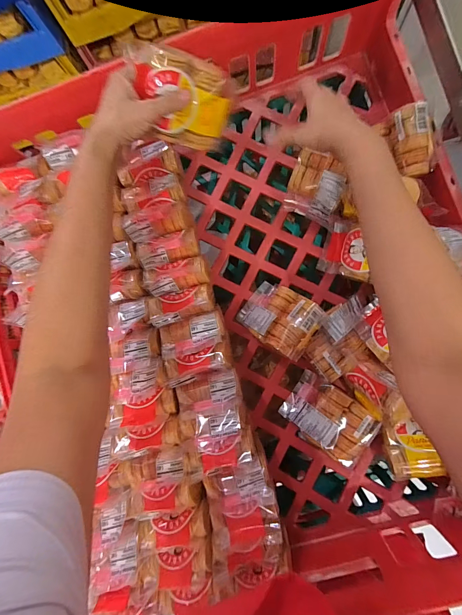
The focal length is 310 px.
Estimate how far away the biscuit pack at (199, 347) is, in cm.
41.9
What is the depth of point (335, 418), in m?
0.427
